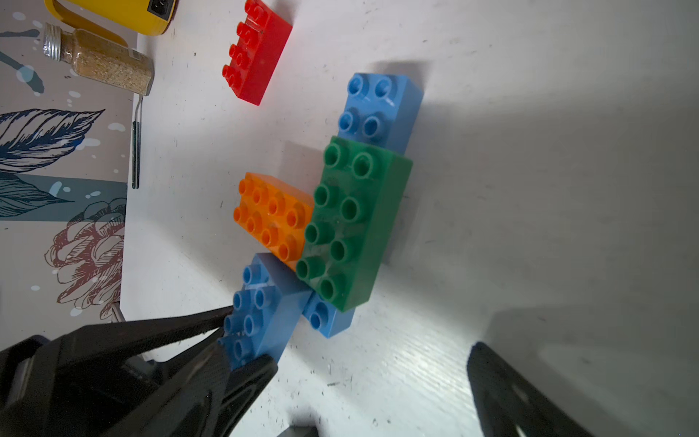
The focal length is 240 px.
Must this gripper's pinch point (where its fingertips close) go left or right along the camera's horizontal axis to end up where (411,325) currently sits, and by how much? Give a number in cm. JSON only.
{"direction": "right", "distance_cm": 3.2}

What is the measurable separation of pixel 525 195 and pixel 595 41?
0.169ft

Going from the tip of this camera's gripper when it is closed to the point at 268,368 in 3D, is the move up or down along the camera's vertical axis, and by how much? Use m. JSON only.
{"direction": "down", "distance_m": 0.022}

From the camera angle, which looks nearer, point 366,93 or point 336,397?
point 366,93

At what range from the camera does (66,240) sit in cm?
51.2

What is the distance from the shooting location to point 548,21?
91mm

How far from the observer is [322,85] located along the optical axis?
6.40 inches

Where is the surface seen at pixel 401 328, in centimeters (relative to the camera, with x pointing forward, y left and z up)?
(12.6, -2.8, -5.4)

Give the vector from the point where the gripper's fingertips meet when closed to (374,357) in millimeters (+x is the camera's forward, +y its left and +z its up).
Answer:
(41, -14, -22)

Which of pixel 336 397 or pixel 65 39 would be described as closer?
pixel 336 397

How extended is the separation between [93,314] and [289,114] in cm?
72.0

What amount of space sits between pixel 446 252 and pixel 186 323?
0.460 feet

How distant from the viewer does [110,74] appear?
37.8 centimetres

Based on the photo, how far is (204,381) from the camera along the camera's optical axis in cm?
8.2

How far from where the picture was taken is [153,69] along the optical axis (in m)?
0.411

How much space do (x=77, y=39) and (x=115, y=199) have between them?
328mm

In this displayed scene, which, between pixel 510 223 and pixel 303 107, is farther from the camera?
pixel 303 107

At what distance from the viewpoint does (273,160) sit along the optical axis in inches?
7.73

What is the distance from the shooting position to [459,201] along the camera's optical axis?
0.359ft

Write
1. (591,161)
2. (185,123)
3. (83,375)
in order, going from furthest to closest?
(185,123) → (83,375) → (591,161)

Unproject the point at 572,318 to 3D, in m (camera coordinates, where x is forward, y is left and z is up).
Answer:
(0.086, -0.079, -0.034)

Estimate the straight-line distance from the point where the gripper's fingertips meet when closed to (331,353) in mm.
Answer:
68

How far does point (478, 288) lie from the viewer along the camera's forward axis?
0.104m

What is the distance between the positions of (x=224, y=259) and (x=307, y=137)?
150mm

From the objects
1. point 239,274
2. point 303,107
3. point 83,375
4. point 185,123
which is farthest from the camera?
point 185,123

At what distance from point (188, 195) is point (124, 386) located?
0.745ft

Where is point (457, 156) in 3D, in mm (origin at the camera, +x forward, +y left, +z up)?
(110, -49, 25)
